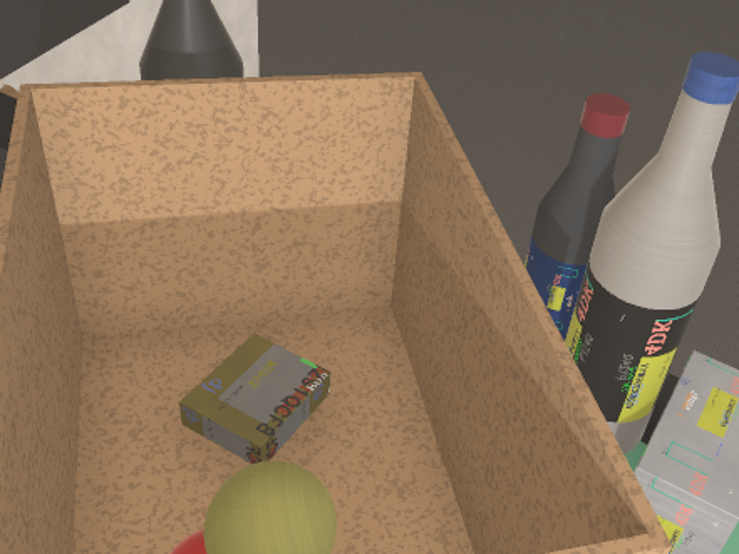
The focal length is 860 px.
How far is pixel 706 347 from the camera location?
78.74 inches

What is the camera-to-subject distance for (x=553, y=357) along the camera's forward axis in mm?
401

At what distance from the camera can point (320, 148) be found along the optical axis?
0.617 m

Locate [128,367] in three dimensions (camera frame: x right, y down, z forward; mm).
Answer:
(-182, 68, 667)

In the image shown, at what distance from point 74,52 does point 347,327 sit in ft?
4.972

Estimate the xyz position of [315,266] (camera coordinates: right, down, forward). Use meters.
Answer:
(-0.042, -0.008, 0.690)

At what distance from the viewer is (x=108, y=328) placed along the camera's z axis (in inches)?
27.07

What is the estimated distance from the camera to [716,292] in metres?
2.157

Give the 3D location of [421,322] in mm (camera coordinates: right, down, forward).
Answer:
(39, 34, 639)

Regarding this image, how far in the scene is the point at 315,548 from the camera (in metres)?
0.425

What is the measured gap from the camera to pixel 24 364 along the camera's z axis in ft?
1.483

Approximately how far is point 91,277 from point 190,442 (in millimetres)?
145

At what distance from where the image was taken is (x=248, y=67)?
2323mm

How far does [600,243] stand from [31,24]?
584 millimetres

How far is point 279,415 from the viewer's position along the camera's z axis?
0.605 meters
